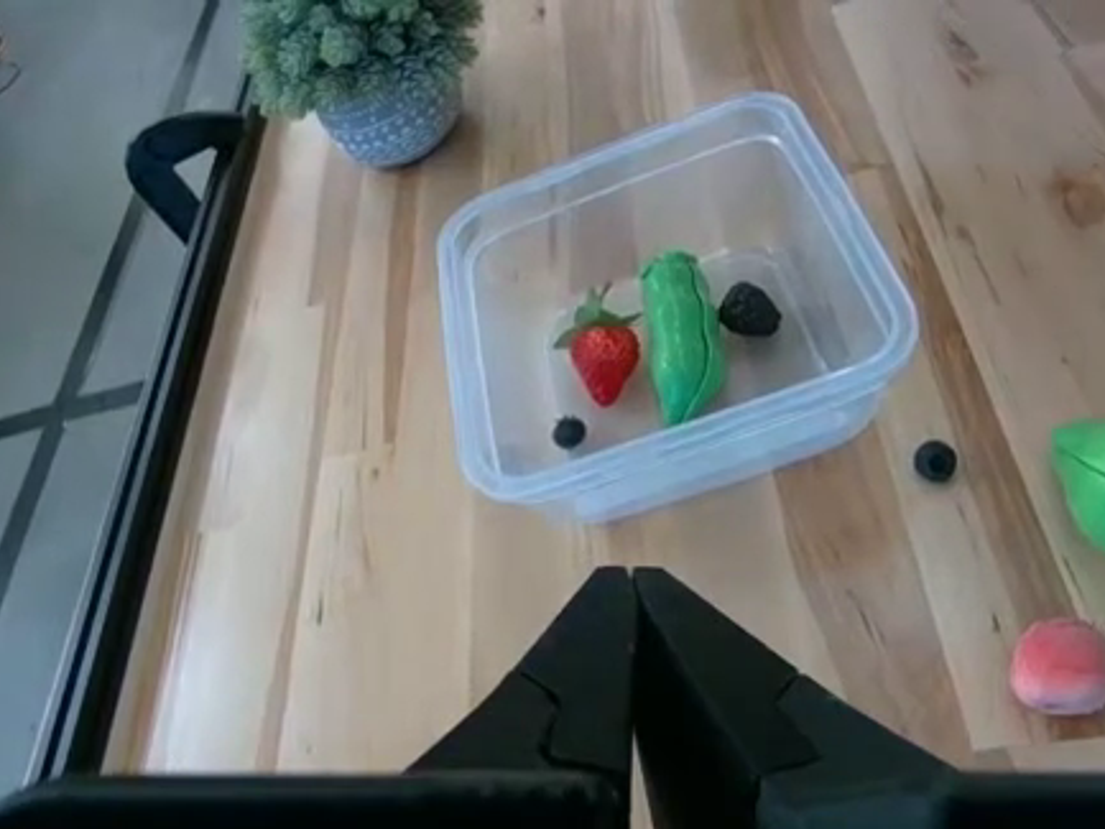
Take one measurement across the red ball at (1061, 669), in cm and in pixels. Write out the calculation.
True size ≈ 2.8 cm
Endpoints: (1061, 621), (1061, 715)
Size in the image = 715 - 621 = 94 px
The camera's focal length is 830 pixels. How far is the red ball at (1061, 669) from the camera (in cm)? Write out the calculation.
Depth = focal length × true size / size in the image = 830 × 2.8 / 94 = 24.7 cm
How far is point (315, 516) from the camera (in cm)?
40.2
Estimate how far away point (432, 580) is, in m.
0.360
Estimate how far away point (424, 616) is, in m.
0.352
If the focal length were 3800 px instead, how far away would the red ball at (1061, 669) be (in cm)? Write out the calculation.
Depth = focal length × true size / size in the image = 3800 × 2.8 / 94 = 113.2 cm
